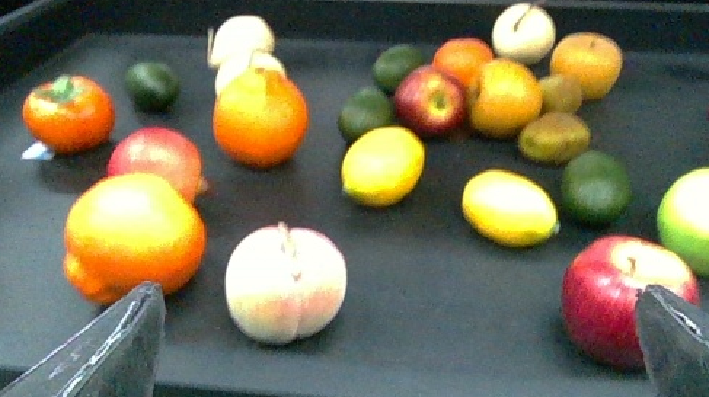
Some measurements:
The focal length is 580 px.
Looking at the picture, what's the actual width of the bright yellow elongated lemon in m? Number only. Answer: 0.085
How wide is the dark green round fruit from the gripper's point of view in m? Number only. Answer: 0.057
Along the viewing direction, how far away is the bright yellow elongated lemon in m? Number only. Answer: 0.480
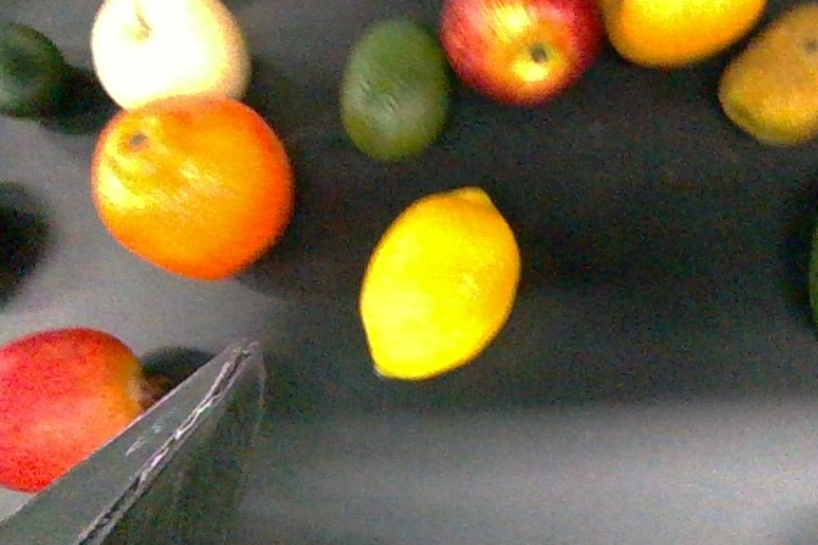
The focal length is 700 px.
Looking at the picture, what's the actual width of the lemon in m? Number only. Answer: 0.074
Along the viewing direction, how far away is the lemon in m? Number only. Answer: 0.299
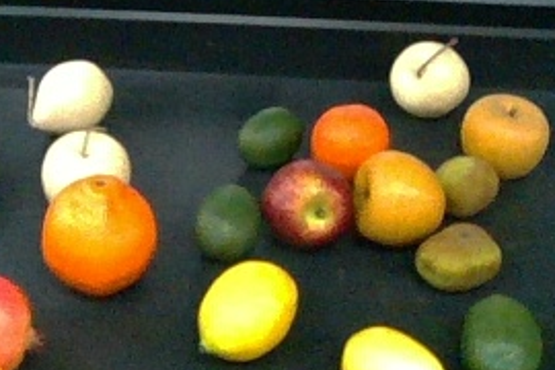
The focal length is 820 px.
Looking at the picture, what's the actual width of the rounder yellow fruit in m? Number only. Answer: 0.073
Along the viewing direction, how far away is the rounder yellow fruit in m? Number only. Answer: 0.614
